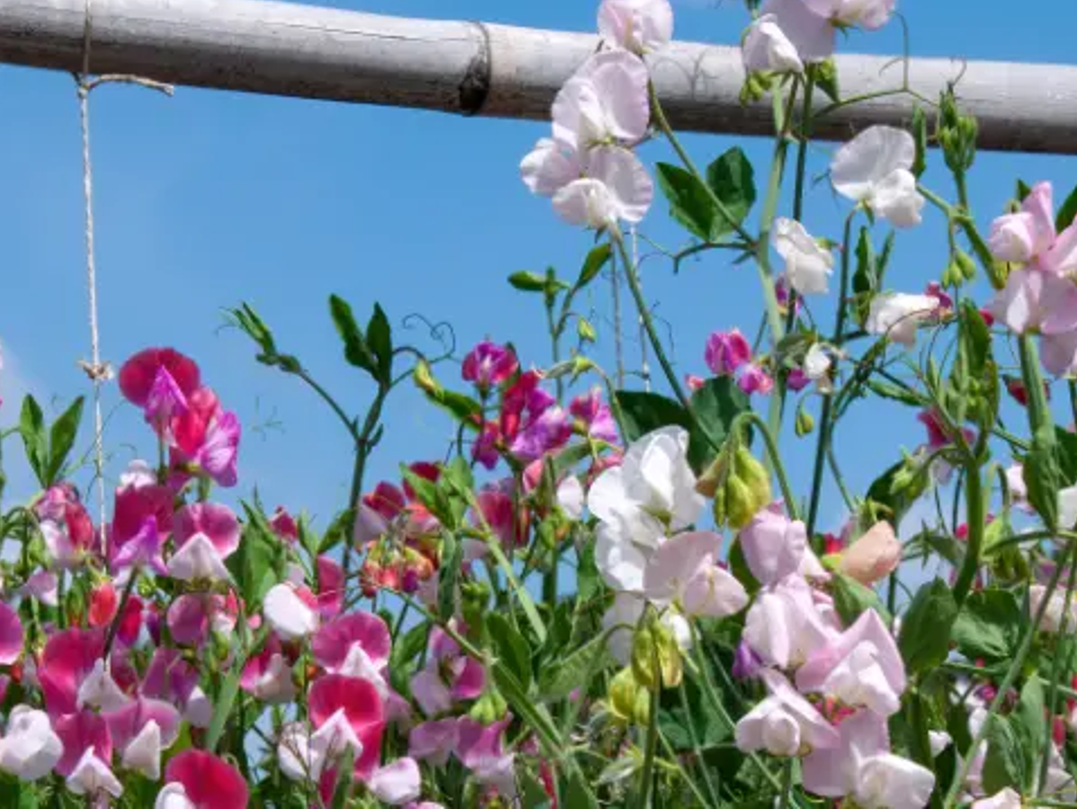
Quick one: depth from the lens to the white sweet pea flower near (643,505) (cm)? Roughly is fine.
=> 101 cm.
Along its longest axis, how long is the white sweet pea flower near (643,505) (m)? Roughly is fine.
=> 0.05 m.
